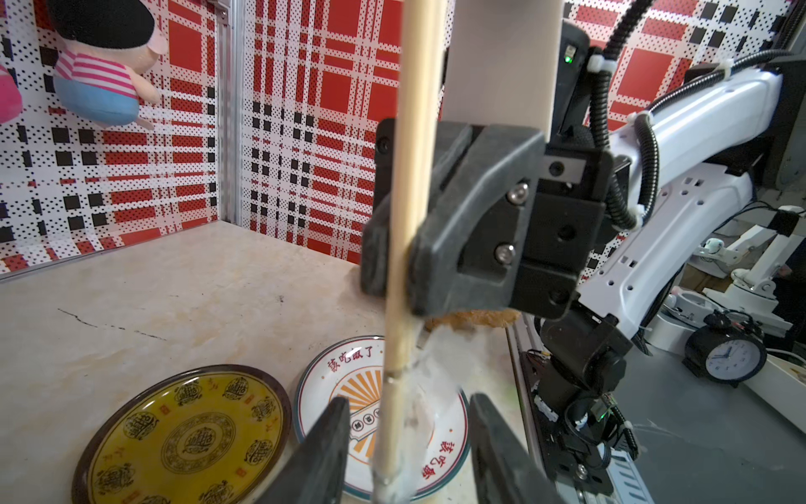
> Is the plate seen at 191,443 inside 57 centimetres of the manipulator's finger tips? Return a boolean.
true
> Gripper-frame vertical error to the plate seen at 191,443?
down: 17.3 centimetres
